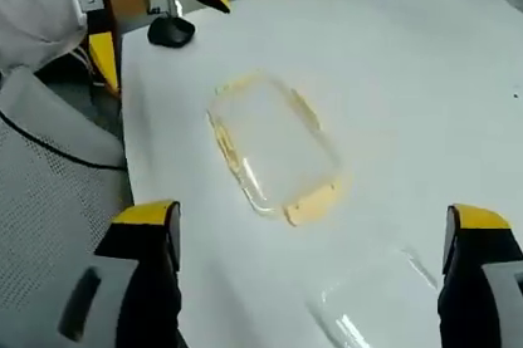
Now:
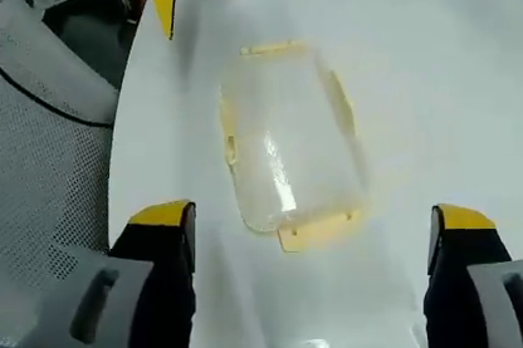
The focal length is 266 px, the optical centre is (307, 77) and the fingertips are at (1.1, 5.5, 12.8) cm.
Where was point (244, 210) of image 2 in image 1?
[253, 201]
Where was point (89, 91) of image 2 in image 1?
[99, 142]
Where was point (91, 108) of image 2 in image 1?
[105, 156]
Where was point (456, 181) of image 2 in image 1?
[420, 149]
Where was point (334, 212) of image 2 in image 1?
[320, 186]
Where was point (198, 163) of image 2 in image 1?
[207, 176]
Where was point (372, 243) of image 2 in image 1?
[359, 204]
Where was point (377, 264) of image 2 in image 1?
[366, 217]
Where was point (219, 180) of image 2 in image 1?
[228, 185]
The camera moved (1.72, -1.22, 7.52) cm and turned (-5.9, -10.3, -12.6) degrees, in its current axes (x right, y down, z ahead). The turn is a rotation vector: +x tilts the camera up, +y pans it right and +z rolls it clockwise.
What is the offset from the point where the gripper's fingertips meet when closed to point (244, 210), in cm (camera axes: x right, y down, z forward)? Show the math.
Match in image 1: (253, 201)
Lens distortion: significant, but it mostly cancels in the depth
With the camera's turn undone = (253, 201) rotated by (5.9, 10.3, 12.6) degrees = (281, 158)
Disparity in y = 158 - 210 = -52 px
Pixels from centre = 158 - 77 = 81 px
Depth = (focal length * move down - pixels from centre * move ahead) / disparity = (266 * (-1.22) - 81 * 7.52) / (-52) = (-324.52 - 609.12) / (-52) = -933.64 / (-52) = 18.0 cm
Right of the camera ≈ -4.8 cm
Down from the camera ≈ 10.1 cm
Offset = (right, down, depth) - fingertips = (-4.8, 10.1, 18.0) - (1.1, 5.5, 12.8) = (-5.9, 4.6, 5.2) cm
Between the fingers? no
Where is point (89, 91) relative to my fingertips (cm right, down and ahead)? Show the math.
Match in image 1: (99, 142)
Lens distortion: significant, but it mostly cancels in the depth
With the camera's turn undone = (99, 142) rotated by (5.9, 10.3, 12.6) degrees = (164, 72)
Disparity in x = 164 - 89 = 75 px
Pixels from centre = 164 - 307 = -143 px
Depth = (focal length * move right - pixels from centre * move ahead) / disparity = (266 * 1.72 - (-143) * 7.52) / 75 = (457.52 - (-1075.36)) / 75 = 1532.88 / 75 = 20.4 cm
Right of the camera ≈ -22.3 cm
Down from the camera ≈ 1.4 cm
Offset = (right, down, depth) - fingertips = (-22.3, 1.4, 20.4) - (1.1, 5.5, 12.8) = (-23.4, -4.1, 7.6) cm
Between the fingers? no
